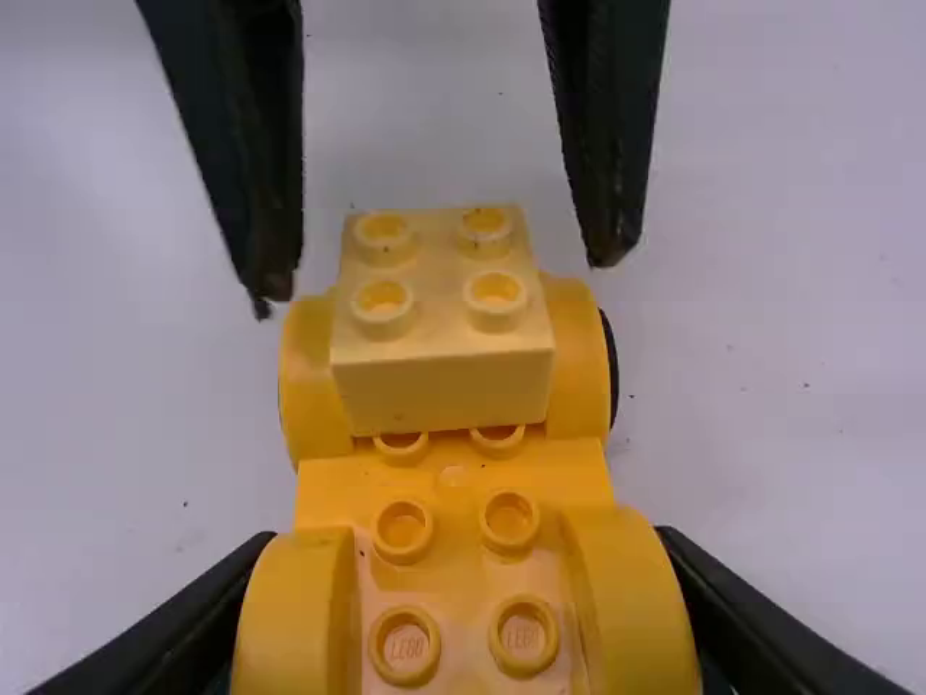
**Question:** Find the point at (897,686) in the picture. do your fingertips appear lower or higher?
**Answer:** Higher.

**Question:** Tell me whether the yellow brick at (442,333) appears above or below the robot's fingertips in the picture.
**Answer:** Above.

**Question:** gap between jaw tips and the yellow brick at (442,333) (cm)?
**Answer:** Approximately 4 centimeters.

